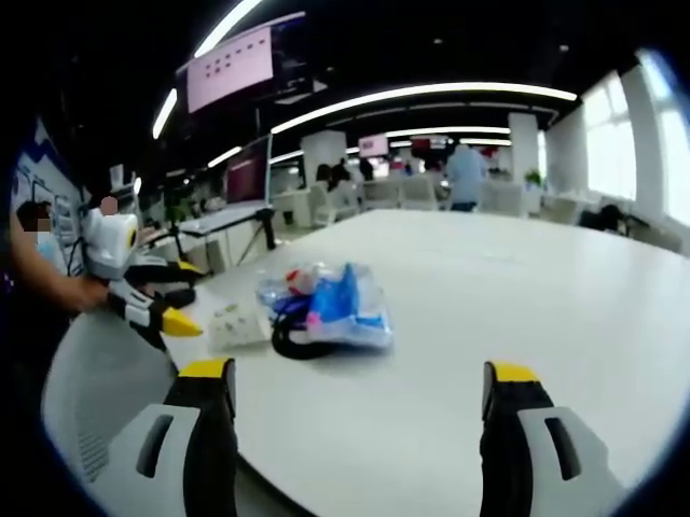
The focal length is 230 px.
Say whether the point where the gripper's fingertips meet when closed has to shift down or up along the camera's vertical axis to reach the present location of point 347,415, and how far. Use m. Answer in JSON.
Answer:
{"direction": "down", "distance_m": 0.094}

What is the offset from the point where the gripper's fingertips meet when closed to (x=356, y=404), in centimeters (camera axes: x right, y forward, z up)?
(-1.0, 7.1, -8.9)

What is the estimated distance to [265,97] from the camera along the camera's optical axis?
0.57 meters

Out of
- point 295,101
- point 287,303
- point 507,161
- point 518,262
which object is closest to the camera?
point 287,303

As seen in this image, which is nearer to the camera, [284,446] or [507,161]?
[284,446]

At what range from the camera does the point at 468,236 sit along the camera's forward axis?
2.185 feet

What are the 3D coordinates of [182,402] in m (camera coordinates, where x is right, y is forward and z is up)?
(-0.066, 0.056, -0.054)

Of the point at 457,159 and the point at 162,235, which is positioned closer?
the point at 162,235

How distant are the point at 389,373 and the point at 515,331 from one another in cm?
19.2

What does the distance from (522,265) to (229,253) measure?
6.468ft

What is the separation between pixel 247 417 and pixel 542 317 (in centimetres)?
42.4

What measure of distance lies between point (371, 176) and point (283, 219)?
2679 millimetres

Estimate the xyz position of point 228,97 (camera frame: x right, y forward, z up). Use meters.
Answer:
(-0.455, 0.563, 0.591)

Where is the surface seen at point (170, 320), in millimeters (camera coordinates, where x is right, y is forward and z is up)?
(-202, 184, -64)

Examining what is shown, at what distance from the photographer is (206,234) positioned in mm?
521

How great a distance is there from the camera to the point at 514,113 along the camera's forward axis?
366.7cm

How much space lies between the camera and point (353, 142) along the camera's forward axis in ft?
16.86

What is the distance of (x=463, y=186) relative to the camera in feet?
7.84

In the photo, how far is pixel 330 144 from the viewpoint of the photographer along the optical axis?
492.5 centimetres

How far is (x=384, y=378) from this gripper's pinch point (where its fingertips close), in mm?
126

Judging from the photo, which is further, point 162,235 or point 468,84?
point 468,84

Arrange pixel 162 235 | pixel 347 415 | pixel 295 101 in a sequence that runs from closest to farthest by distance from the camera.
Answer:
pixel 347 415, pixel 162 235, pixel 295 101

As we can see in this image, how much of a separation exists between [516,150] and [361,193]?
14.405 ft

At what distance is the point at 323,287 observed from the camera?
0.34m

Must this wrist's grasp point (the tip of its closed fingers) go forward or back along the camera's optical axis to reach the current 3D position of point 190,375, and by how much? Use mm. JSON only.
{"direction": "back", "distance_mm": 55}

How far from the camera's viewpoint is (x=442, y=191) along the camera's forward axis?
2696mm

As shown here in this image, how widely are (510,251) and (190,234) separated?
36.58 inches
